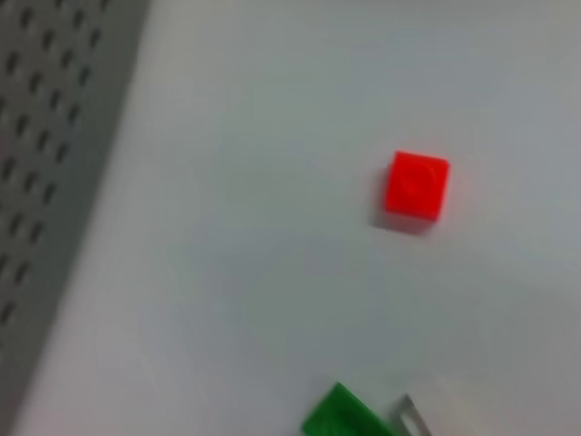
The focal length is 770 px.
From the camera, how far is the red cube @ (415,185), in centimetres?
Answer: 20.9
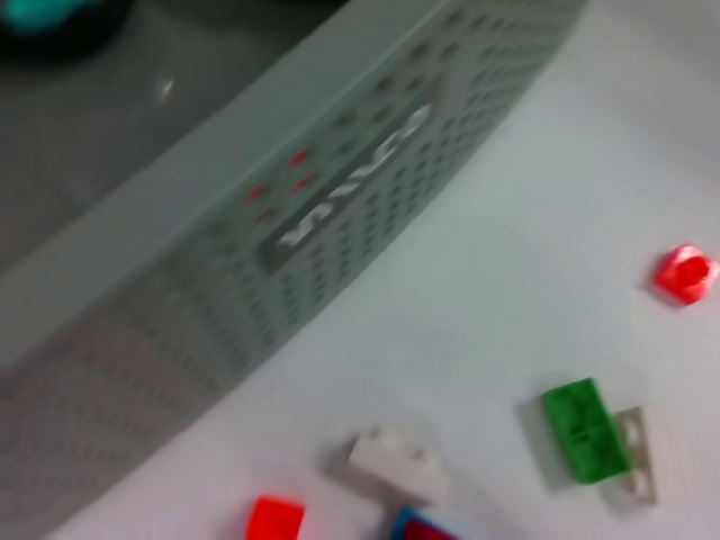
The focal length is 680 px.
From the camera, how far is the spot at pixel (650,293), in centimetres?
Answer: 25.2
